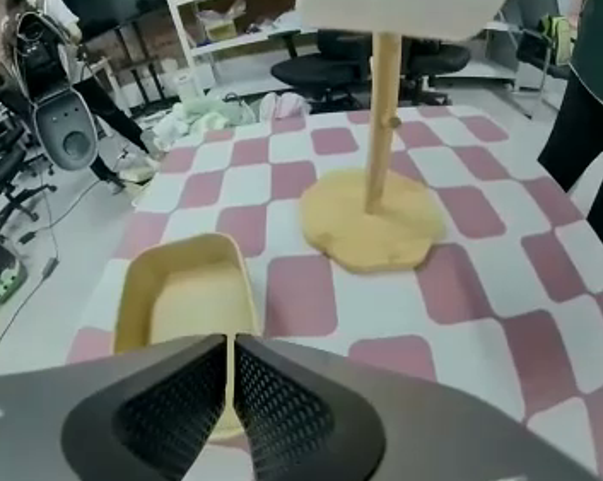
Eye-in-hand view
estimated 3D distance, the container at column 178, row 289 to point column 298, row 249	132 mm
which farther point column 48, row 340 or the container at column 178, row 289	Point column 48, row 340
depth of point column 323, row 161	371 mm
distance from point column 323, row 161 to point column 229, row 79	2509 mm
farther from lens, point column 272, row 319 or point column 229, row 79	Point column 229, row 79
